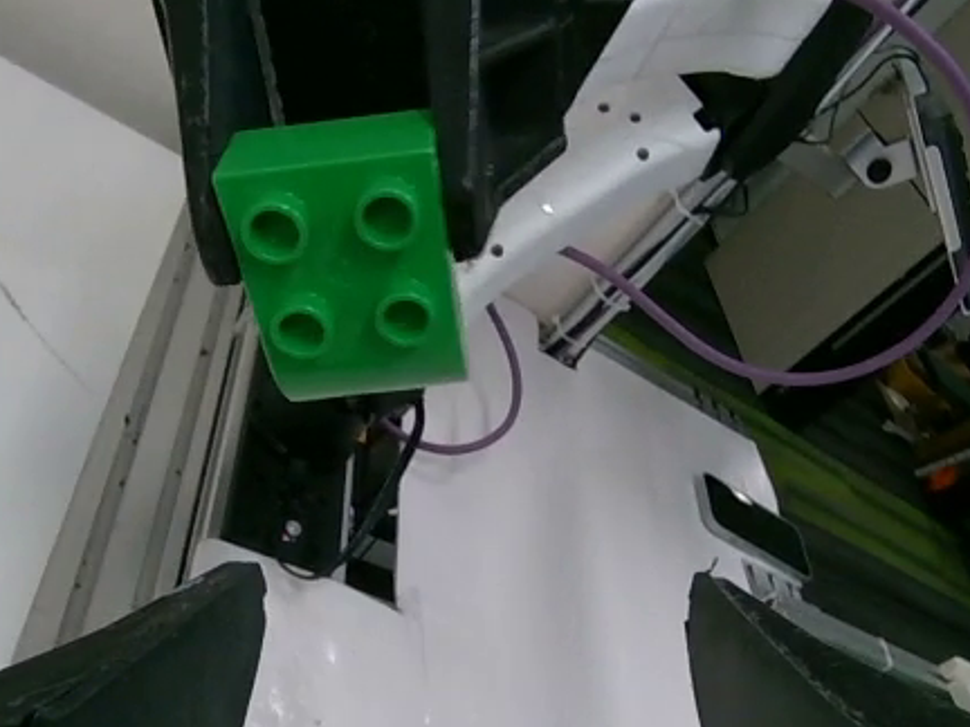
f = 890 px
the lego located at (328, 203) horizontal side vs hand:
Left.
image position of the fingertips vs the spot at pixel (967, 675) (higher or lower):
Higher.
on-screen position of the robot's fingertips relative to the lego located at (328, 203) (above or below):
Below.
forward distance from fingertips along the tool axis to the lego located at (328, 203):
3cm.
